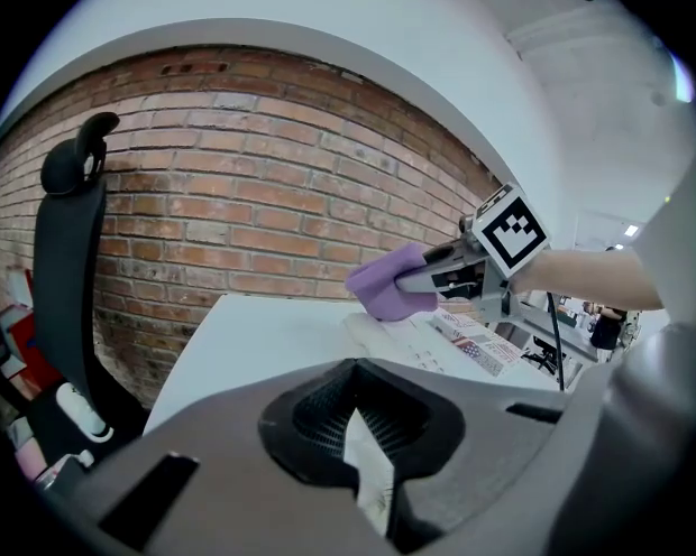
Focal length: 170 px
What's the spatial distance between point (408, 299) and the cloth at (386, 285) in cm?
about 4.1 cm

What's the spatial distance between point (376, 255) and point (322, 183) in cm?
about 26.8 cm

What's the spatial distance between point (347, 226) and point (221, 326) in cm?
about 39.5 cm

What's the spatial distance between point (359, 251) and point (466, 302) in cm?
about 73.0 cm

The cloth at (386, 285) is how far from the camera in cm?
about 25.2 cm

